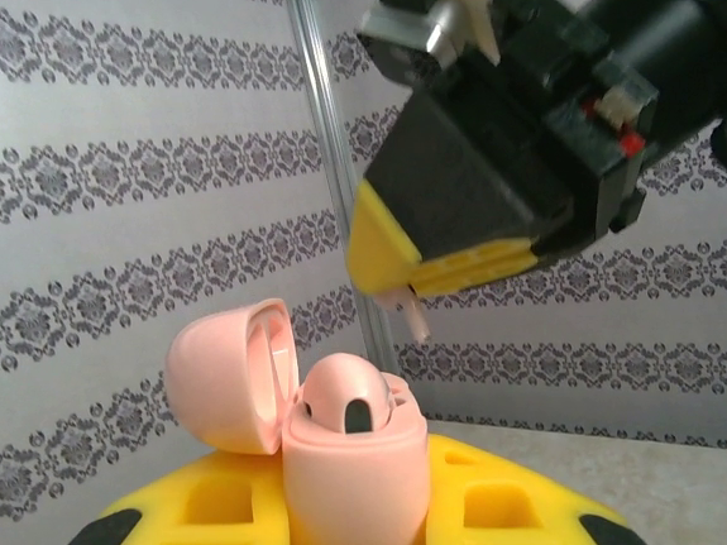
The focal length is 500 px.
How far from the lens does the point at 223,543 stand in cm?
5.7

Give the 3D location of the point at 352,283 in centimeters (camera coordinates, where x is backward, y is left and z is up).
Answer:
(-89.1, 2.1, -2.1)

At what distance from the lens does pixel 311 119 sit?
840 mm

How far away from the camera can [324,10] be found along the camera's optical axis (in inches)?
31.85

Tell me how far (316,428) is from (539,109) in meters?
0.114

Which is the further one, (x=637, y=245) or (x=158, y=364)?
(x=637, y=245)

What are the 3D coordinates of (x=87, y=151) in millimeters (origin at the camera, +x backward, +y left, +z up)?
(-535, 301, 132)

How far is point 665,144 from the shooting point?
151 millimetres

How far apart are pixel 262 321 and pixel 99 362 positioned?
0.523 meters

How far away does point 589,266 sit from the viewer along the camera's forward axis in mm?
688

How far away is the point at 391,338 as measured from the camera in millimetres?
910

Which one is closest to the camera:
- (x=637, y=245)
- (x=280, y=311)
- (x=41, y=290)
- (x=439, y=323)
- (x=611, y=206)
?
(x=280, y=311)

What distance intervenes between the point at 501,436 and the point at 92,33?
73.6 cm

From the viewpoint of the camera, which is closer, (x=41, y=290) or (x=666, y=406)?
(x=41, y=290)

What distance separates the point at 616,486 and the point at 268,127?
66.7 cm

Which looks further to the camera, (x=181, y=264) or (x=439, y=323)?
(x=439, y=323)

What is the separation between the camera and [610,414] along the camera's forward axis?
0.723 meters

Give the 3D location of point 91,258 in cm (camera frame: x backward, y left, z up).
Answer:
(-52.8, 29.3, 1.5)

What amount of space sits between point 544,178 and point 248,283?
0.600m

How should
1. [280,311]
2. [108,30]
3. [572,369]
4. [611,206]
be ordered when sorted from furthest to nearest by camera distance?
[572,369], [108,30], [611,206], [280,311]

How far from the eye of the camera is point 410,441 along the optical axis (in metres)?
0.063

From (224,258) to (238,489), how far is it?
24.67 inches

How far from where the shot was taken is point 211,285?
65.1 cm
